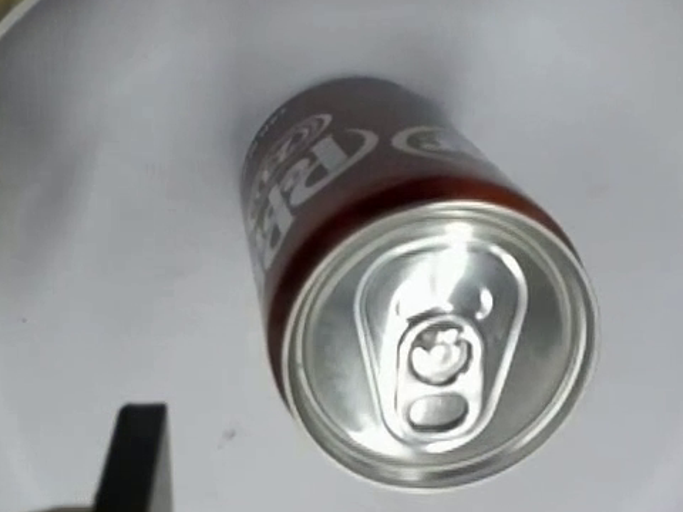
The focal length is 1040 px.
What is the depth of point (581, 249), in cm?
28.1
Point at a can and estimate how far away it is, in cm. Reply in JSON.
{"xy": [424, 289], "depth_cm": 17.0}
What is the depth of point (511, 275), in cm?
17.1
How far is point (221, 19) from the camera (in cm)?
24.7
